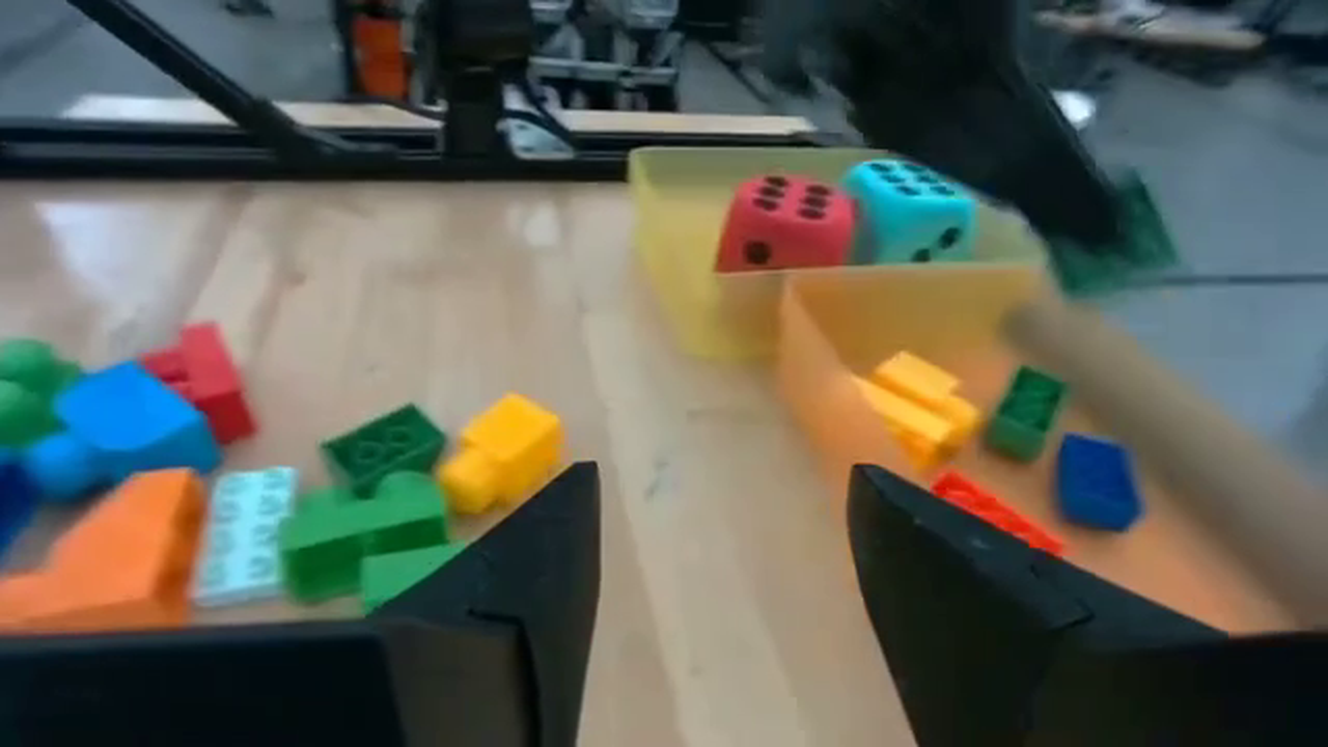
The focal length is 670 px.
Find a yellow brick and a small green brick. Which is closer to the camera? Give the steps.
Yellow brick: at (905, 374), depth ≈ 37.6 cm
Small green brick: at (395, 445), depth ≈ 31.3 cm
Compare the depths: 31.3 < 37.6
Closer: small green brick
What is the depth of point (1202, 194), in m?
3.079
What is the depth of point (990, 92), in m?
0.198
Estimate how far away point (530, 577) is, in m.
0.068
